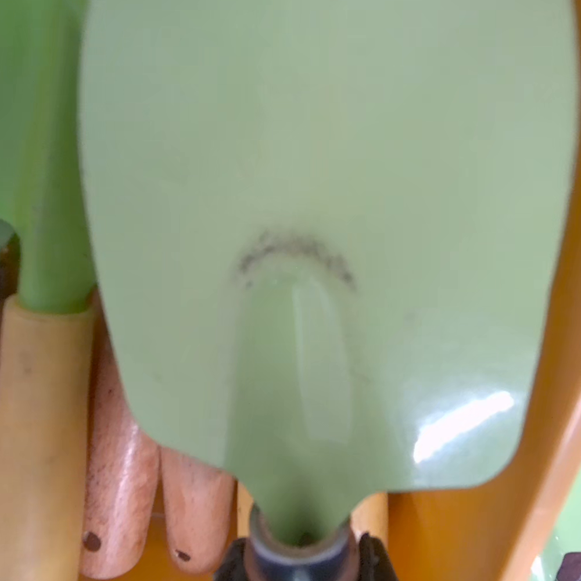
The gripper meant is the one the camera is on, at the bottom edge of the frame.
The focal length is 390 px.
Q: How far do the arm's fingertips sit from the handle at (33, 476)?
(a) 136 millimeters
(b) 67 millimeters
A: b
